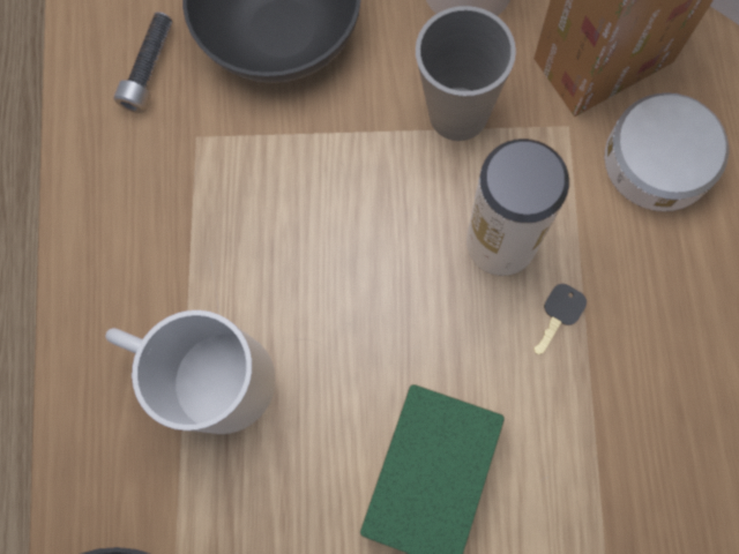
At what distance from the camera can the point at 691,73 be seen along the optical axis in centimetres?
57.3

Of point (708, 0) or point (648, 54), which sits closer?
point (708, 0)

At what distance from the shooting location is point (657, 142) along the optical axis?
1.718 ft

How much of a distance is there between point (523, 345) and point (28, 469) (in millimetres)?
1214

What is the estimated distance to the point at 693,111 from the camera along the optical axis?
0.528 metres

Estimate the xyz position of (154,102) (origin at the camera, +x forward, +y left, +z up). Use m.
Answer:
(0.597, 0.173, 0.141)

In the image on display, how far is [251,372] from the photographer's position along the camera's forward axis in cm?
45.9

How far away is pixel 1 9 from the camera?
1.674 metres

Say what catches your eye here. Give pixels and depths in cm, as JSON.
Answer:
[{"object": "can", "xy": [515, 204], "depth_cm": 41.5}, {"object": "key", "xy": [561, 311], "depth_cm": 52.9}, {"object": "sponge", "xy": [432, 474], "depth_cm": 47.9}]

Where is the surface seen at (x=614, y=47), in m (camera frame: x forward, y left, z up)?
(0.480, -0.165, 0.154)

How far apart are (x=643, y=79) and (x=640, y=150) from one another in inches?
3.43

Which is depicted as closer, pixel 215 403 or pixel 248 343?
pixel 248 343

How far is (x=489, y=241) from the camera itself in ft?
1.553

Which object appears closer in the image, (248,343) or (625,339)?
(248,343)

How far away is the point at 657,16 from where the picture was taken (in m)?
0.470

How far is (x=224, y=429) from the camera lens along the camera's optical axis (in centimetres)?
49.6

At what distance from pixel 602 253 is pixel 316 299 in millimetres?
218

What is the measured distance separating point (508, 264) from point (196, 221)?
24.2 cm
